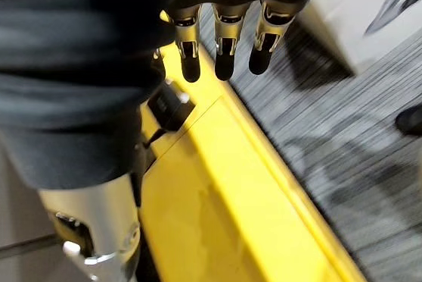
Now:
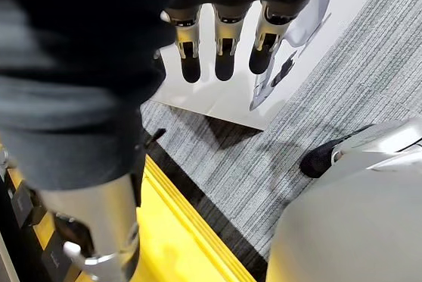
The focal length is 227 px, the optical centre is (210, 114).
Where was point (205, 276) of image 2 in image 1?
[271, 195]
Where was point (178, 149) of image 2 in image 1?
[250, 84]
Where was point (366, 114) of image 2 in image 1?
out of view
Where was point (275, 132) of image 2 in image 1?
[373, 78]
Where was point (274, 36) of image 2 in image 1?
on the gripper
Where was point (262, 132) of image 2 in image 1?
[355, 76]
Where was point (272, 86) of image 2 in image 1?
[401, 8]
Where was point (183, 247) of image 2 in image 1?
[252, 165]
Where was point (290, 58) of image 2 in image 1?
out of view
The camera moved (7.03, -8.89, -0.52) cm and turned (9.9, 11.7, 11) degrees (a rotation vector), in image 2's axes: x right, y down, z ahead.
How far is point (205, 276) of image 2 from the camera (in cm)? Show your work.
Same point in image 1: (271, 195)
Lens distortion: small
Corrected for the turn = (271, 195) rotated by (-9.9, -11.7, -11) degrees = (245, 228)
Shift in y = 228 − 276 = -48 px
Pixels from centre = 228 − 114 = 114 px
Depth = (focal length × move down − pixels from centre × move ahead) / shift = (227 × (-8.89) − 114 × (-0.52)) / (-48) = (-2018.03 − (-59.28)) / (-48) = -1958.75 / (-48) = 40.8 cm
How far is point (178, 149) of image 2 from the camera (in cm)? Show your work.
Same point in image 1: (250, 84)
Lens distortion: small
Corrected for the turn = (250, 84) rotated by (-9.9, -11.7, -11) degrees = (201, 121)
Shift in y = 121 − 149 = -28 px
Pixels from centre = 121 − 114 = 7 px
Depth = (focal length × move down − pixels from centre × move ahead) / shift = (227 × (-8.89) − 7 × (-0.52)) / (-28) = (-2018.03 − (-3.64)) / (-28) = -2014.39 / (-28) = 71.9 cm
